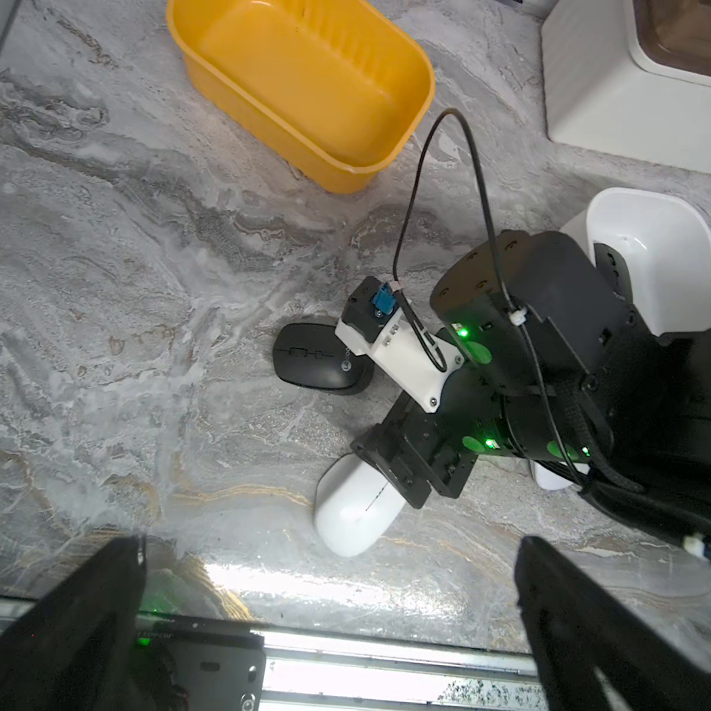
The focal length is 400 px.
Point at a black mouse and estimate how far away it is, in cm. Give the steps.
Location: (316, 361)
Edges: (317, 388), (331, 326)
Span in pixels = sqrt((331 - 317)^2 + (388 - 326)^2) = 64 px
Actual span ≈ 5.6 cm
Depth = focal length * actual span / span in pixels = 400 * 5.6 / 64 = 35.0 cm
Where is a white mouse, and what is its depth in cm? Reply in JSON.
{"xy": [359, 502], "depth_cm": 34.4}
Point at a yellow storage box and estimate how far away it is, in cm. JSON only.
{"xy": [311, 70], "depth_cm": 44.7}
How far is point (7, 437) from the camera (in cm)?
32.8
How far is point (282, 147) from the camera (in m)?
0.398
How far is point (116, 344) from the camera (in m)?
0.356
